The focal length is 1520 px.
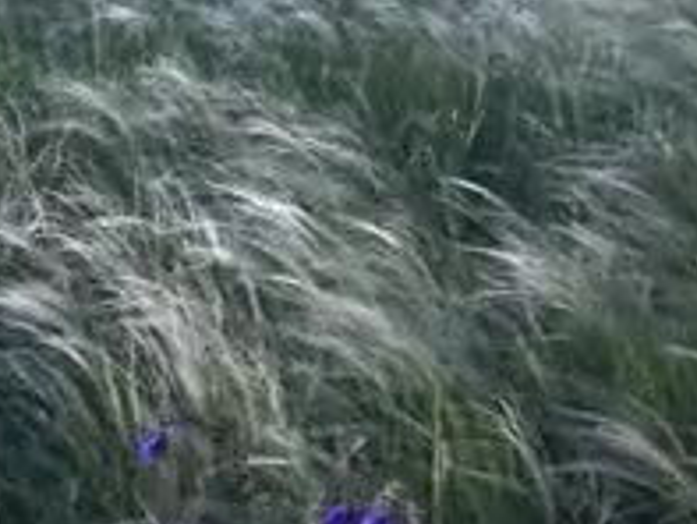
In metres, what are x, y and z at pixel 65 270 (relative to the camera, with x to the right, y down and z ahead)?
(-0.60, 0.02, 3.17)

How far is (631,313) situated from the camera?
125 inches

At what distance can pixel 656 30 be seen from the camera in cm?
612

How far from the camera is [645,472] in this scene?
2720 mm

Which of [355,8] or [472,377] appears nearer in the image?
[472,377]

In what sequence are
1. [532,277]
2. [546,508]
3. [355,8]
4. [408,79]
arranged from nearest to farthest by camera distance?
1. [546,508]
2. [532,277]
3. [408,79]
4. [355,8]

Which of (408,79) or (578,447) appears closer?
(578,447)

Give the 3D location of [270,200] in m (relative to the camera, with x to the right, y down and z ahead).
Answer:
(-0.18, -0.14, 3.48)

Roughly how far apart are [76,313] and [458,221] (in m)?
1.19

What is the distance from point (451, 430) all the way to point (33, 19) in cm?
336

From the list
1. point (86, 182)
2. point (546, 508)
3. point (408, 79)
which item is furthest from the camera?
point (408, 79)

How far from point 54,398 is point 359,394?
0.57 metres

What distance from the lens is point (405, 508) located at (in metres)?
2.32

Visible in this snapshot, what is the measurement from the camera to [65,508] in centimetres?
257

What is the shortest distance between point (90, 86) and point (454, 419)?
6.98 ft

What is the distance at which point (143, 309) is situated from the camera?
3096 mm

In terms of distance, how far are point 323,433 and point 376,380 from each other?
0.75ft

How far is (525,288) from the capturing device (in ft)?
10.7

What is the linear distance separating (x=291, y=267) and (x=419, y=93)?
1.91 m

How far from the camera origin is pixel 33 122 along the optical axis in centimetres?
433

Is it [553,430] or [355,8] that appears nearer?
[553,430]

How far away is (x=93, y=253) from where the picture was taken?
10.7 ft

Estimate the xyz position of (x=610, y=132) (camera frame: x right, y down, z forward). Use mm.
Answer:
(804, -403, 4786)
